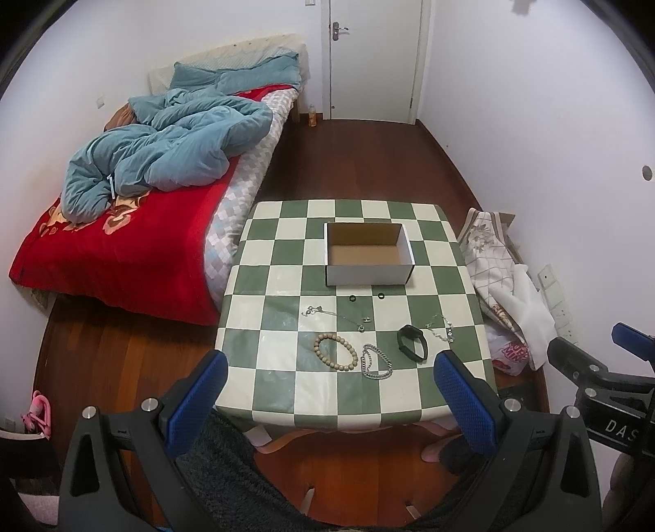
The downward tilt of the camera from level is 53 degrees.
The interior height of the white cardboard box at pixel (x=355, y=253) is 2.7 inches.
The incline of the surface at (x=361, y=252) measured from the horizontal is 1 degree.
